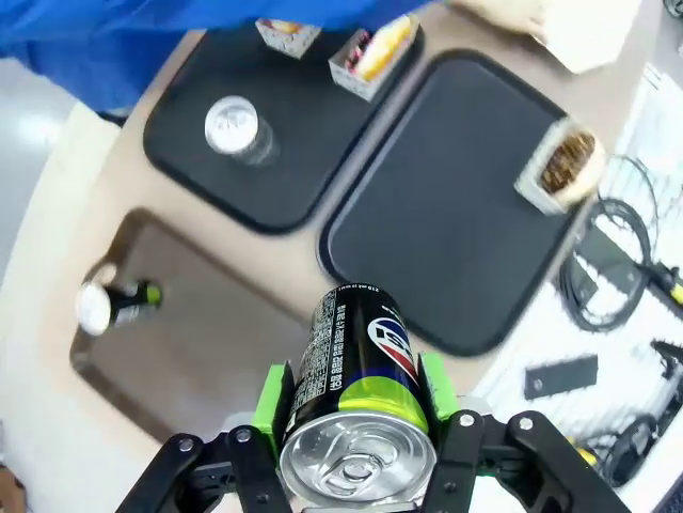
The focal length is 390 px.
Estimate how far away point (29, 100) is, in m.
1.299
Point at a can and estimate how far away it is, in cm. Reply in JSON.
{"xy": [359, 449], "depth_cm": 10.4}
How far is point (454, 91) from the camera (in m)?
0.426
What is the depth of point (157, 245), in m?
0.464
